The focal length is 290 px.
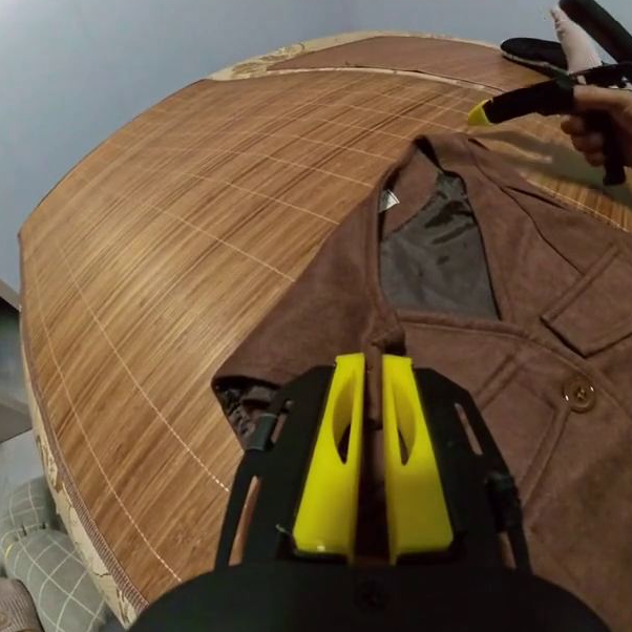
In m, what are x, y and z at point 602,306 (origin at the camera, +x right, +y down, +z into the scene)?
(0.223, -0.019, 0.162)

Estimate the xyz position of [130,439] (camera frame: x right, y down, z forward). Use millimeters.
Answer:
(-153, 90, 201)

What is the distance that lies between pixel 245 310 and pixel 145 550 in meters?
0.199

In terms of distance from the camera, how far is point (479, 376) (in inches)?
6.50

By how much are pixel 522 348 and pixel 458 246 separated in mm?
104

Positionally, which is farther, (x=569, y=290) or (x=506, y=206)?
(x=506, y=206)

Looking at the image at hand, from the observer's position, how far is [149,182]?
1.540ft

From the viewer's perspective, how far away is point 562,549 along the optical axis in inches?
3.49

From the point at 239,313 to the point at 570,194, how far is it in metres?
0.374

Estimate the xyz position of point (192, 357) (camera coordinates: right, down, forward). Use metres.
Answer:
(-0.100, 0.030, 0.228)

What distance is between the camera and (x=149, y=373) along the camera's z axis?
231 millimetres

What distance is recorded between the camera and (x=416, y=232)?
247mm

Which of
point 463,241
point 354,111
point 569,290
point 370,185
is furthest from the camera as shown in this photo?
point 354,111

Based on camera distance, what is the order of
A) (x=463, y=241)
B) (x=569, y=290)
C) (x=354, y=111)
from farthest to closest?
(x=354, y=111) → (x=463, y=241) → (x=569, y=290)

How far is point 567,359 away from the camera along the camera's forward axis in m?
0.152

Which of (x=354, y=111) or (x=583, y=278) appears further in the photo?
(x=354, y=111)

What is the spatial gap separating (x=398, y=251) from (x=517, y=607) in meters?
0.238

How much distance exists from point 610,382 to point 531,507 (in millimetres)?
107

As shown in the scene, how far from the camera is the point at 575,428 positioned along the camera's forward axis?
12.3cm

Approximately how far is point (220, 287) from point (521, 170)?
1.166 ft

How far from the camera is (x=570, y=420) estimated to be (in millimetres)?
127

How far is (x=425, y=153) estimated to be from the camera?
0.307 metres

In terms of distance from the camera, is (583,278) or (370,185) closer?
(583,278)
